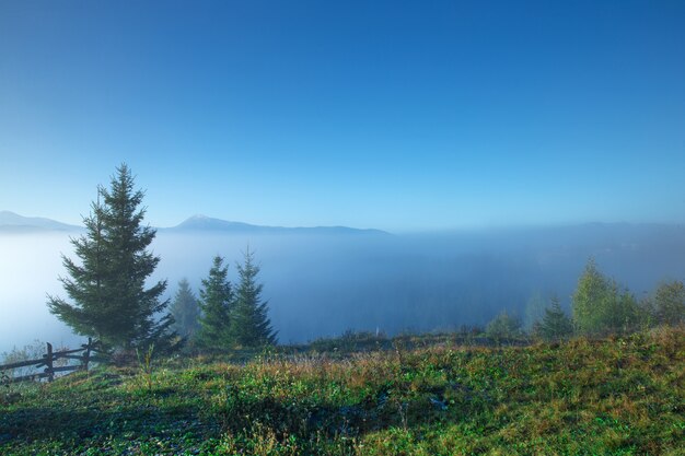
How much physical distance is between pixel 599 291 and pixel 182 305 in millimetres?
82493

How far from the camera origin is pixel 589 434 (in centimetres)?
532

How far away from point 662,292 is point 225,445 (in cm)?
5104

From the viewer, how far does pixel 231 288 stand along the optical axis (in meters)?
31.8

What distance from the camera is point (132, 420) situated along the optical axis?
711 cm

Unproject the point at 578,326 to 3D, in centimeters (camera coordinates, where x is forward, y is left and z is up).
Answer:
(3638, -2858, -1193)

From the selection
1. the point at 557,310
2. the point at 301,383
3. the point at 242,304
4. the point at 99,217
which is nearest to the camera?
the point at 301,383

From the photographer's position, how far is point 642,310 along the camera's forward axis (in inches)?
1207

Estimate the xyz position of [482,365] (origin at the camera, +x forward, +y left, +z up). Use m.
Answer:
(9.09, -4.22, -4.17)

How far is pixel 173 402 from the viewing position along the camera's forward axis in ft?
26.4

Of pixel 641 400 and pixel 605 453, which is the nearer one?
pixel 605 453

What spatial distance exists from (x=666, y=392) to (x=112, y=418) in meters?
12.7

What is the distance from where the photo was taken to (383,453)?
5336 millimetres

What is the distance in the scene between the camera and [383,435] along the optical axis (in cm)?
591

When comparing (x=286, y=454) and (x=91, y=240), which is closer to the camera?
(x=286, y=454)

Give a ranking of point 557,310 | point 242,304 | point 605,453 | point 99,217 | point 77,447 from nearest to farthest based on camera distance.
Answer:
point 605,453 → point 77,447 → point 99,217 → point 242,304 → point 557,310

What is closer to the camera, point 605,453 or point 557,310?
point 605,453

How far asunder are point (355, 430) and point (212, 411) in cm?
345

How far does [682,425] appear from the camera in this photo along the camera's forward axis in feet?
17.2

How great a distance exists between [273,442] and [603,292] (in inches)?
1972

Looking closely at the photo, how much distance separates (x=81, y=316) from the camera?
19.5 meters

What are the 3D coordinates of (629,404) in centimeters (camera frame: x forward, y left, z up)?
(610, -584, -358)

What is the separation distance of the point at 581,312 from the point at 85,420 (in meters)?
51.0
